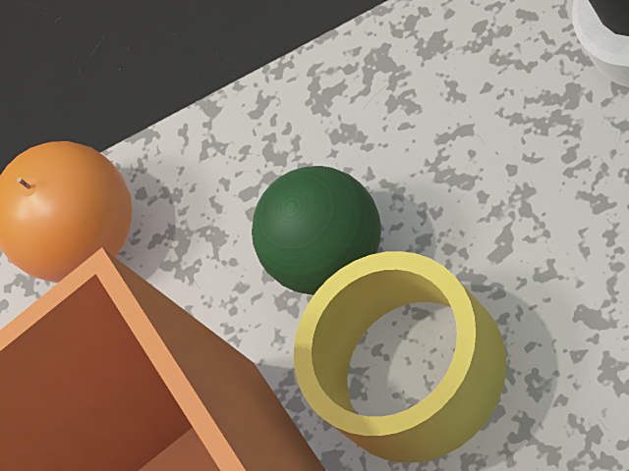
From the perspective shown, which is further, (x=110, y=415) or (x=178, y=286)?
(x=178, y=286)

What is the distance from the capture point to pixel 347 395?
1.071 metres

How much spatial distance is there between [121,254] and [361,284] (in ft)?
0.569

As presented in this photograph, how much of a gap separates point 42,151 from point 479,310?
261mm

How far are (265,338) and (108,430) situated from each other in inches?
4.01

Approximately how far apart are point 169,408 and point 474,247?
0.580 feet

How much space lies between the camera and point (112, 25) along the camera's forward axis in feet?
6.593

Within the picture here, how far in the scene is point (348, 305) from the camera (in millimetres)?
1057

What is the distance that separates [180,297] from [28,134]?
89.7 centimetres

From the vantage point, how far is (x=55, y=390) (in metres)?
1.006

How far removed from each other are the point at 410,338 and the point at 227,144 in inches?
6.56

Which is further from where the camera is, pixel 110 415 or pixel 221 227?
pixel 221 227

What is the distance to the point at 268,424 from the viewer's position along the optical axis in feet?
3.323

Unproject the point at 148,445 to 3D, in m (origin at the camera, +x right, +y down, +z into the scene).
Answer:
(-0.086, 0.110, 1.090)

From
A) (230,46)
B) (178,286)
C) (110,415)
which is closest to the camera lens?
(110,415)

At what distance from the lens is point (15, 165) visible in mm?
1128

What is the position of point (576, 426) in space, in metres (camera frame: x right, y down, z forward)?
(0.127, 0.093, 1.020)

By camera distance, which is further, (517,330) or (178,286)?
(178,286)

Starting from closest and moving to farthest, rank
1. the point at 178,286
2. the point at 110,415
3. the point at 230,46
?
the point at 110,415 < the point at 178,286 < the point at 230,46

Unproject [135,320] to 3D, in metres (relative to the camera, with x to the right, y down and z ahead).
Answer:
(-0.080, 0.038, 0.937)

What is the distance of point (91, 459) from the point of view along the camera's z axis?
3.511ft

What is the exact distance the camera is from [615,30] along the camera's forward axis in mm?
1047

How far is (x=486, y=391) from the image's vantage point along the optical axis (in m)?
1.026
